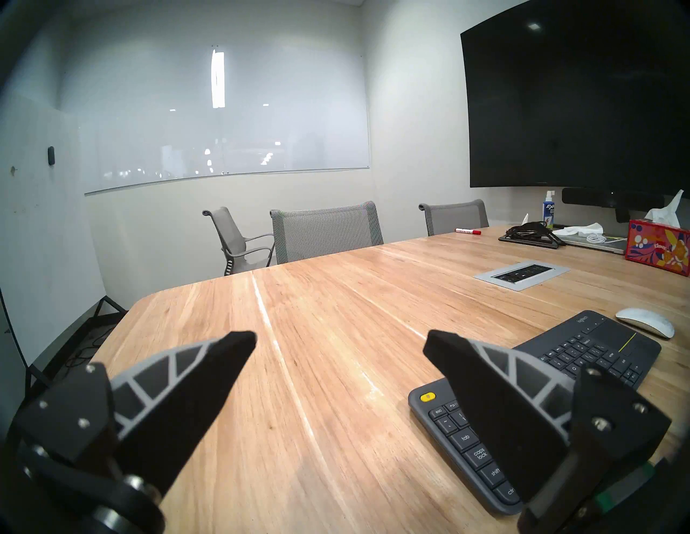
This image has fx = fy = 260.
- Could you tell me how far apart the slim dark grey keyboard @ column 560, row 358 and pixel column 345, row 297 really are? It may not be in the frame, in which case answer "unknown".
- I get 38.0 cm.
- Determine whether pixel column 485, row 224 is located at a distance greater than 300 cm from the camera. Yes or no?
- No.
- How far back from the lens is pixel column 437, row 482?
- Approximately 17.4 cm.
